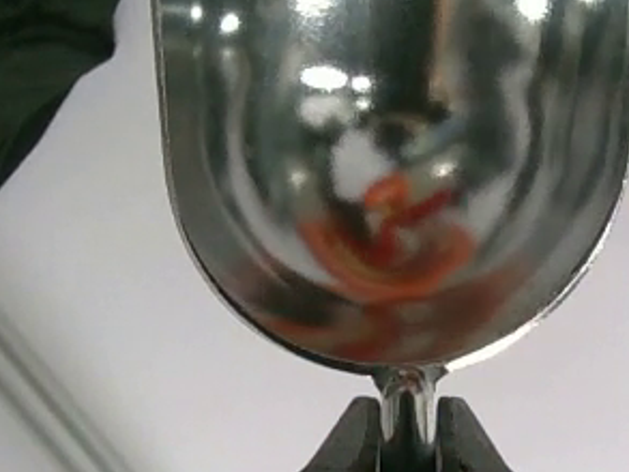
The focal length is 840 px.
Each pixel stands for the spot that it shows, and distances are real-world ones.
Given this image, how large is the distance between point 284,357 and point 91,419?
0.214 m

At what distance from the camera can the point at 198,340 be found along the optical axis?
0.610 meters

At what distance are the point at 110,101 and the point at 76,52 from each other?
0.064 metres

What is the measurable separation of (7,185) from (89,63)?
160mm

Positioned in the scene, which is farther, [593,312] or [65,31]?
[65,31]

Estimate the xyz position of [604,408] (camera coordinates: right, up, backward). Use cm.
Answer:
(17.1, -10.2, -47.4)

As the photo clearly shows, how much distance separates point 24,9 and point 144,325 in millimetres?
247

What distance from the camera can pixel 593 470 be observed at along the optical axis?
0.493m

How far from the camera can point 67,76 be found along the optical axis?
52.8cm

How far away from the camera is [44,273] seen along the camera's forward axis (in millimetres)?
658

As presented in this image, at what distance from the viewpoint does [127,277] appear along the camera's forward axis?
0.619 m

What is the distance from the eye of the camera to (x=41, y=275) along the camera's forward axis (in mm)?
661

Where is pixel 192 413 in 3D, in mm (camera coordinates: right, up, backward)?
(-91, -134, -646)

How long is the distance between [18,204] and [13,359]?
133 millimetres

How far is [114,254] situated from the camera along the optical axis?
61.5 cm

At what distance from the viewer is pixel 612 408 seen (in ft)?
1.545

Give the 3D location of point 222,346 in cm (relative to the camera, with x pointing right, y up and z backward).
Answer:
(-6.3, -7.8, -60.3)

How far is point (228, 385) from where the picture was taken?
61.4 cm

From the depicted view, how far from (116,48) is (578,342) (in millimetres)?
331
